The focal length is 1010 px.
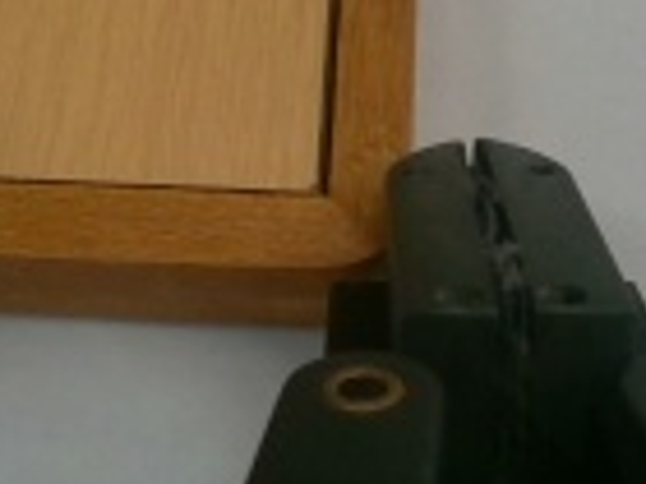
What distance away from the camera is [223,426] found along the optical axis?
0.12 m

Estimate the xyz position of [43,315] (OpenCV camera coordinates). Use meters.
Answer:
(-0.033, 0.009, 0.123)

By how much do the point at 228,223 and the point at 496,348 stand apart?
3.9 cm

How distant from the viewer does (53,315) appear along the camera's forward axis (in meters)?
0.12

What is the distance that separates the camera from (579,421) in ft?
0.24

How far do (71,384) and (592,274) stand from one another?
0.221 ft

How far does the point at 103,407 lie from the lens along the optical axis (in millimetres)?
119

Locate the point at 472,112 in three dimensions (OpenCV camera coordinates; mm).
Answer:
(20, -17, 131)

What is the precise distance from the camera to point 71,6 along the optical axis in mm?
114

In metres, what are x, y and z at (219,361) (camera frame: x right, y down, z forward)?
(-0.012, 0.014, 0.121)

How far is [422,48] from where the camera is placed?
0.14 meters

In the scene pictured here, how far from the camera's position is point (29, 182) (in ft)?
0.35

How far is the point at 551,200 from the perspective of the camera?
88 mm

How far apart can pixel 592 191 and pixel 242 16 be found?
0.163 feet

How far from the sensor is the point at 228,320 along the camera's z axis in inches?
4.72

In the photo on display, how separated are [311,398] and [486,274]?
0.059 feet

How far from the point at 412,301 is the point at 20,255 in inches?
1.86
